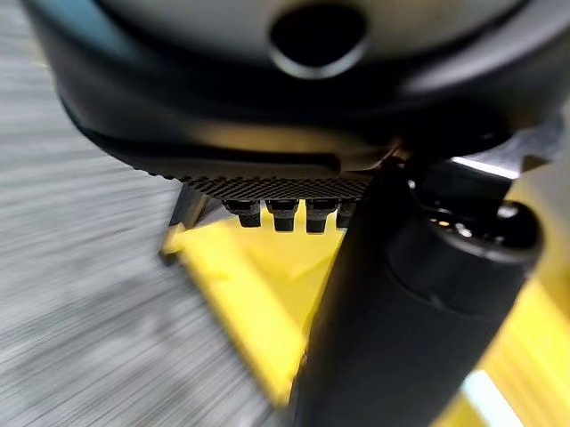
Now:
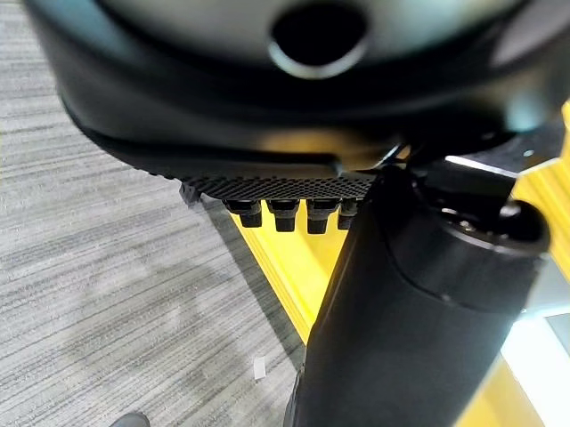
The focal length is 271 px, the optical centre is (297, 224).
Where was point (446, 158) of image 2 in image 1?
moved
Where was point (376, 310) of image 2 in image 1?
on the gripper
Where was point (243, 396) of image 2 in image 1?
out of view
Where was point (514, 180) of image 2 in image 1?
on the gripper
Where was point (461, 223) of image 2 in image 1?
on the gripper
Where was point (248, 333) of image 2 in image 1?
[228, 397]
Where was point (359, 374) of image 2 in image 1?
on the gripper
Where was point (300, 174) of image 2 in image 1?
on the gripper
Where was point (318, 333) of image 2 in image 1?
on the gripper
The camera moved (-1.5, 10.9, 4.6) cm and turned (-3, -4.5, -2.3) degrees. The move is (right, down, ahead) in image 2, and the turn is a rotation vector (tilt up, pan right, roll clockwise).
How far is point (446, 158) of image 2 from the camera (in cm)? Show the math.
In image 1: it moved, so can't triangulate
Depth: about 5.2 cm
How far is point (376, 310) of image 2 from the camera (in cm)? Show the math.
In image 1: it moves with the camera, so can't triangulate
Depth: about 6.3 cm
